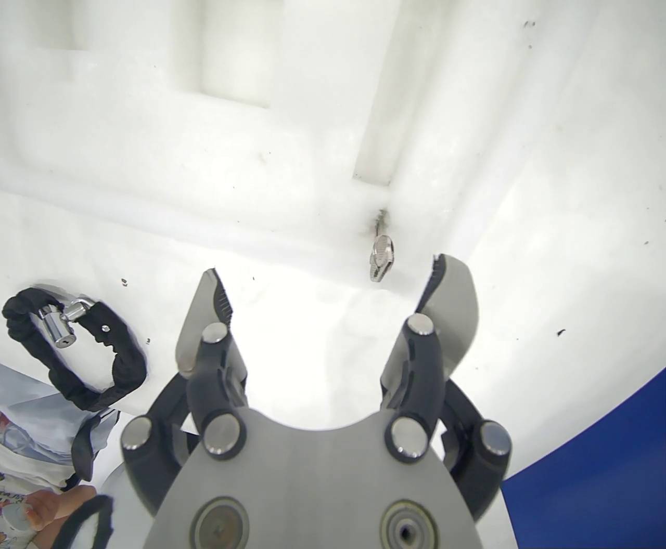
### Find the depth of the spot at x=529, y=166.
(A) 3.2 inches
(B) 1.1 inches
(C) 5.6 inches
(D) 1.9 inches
C

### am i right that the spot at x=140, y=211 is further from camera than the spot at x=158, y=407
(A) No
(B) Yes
B

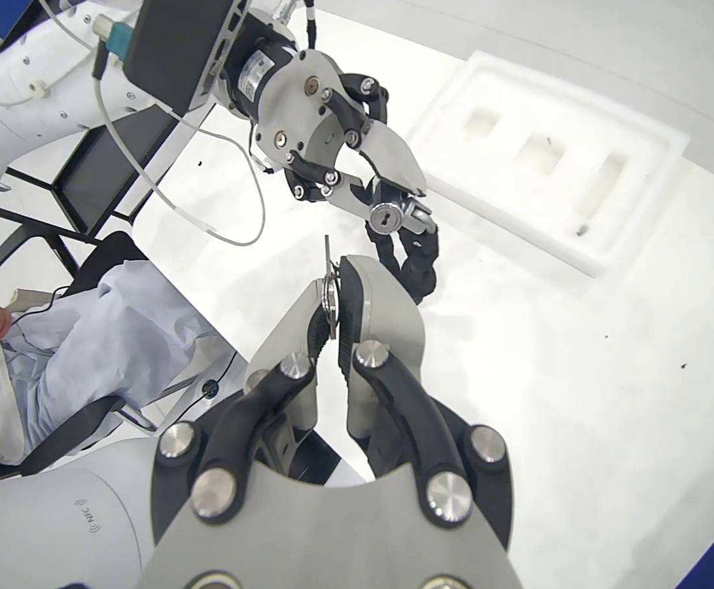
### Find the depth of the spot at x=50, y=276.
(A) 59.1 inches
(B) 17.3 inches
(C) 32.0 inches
A

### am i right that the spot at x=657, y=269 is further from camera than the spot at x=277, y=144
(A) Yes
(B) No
A

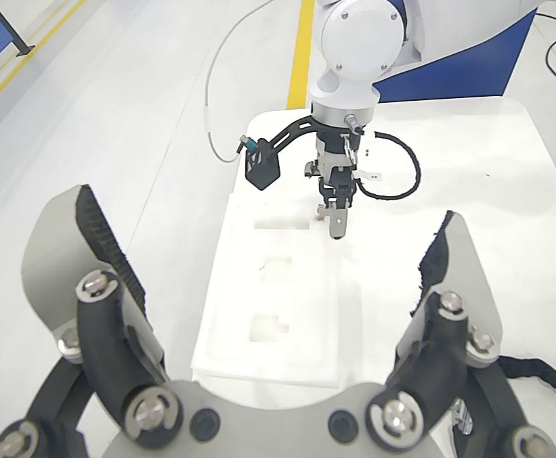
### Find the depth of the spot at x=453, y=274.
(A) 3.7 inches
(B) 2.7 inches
A

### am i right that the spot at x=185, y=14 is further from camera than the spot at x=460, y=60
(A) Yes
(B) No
A

